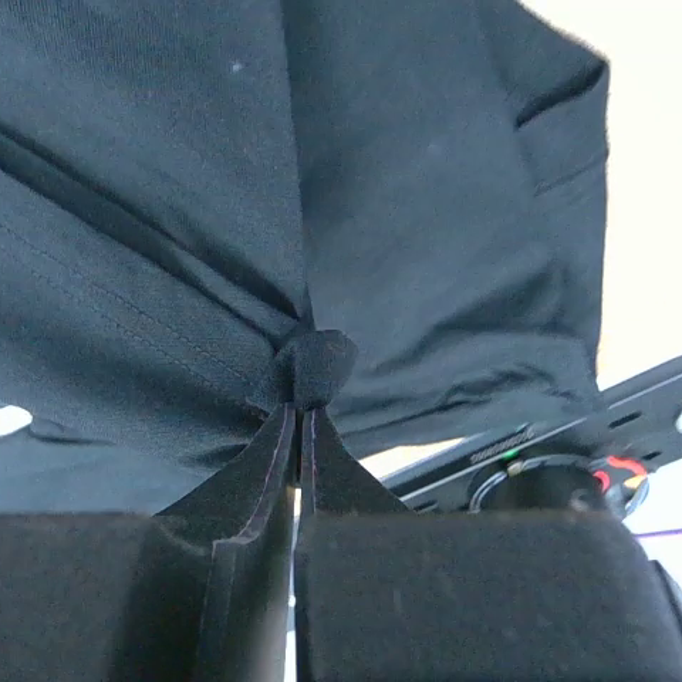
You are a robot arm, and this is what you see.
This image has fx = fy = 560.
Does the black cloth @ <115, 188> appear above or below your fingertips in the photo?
above
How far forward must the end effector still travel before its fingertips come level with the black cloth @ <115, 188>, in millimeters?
64
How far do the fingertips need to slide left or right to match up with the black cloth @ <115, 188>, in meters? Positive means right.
-0.057
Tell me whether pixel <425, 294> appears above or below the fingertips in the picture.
above
